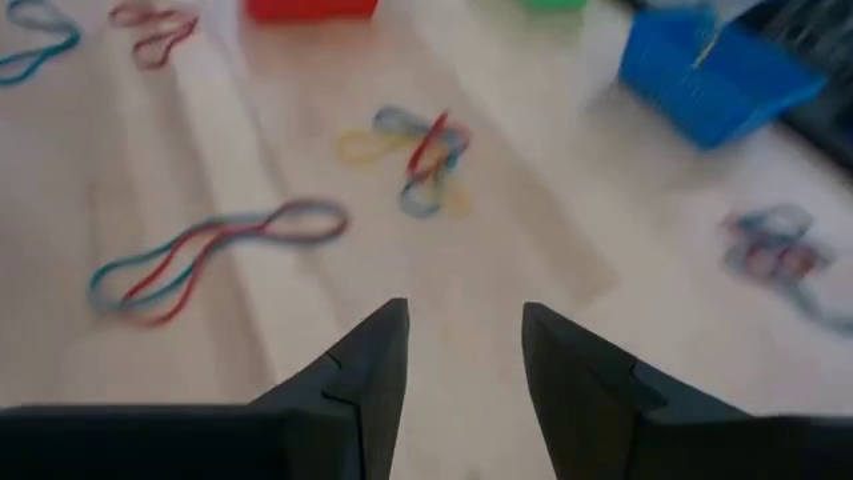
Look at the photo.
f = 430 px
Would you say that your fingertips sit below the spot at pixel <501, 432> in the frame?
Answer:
No.
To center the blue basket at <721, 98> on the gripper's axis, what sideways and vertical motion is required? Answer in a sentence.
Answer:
Move the gripper 239 mm to the right and 42 mm up.
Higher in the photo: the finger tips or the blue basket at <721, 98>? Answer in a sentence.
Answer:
In the photo, the blue basket at <721, 98> appears higher than the finger tips.
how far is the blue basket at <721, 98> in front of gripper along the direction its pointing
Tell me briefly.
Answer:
About 291 mm along the axis.
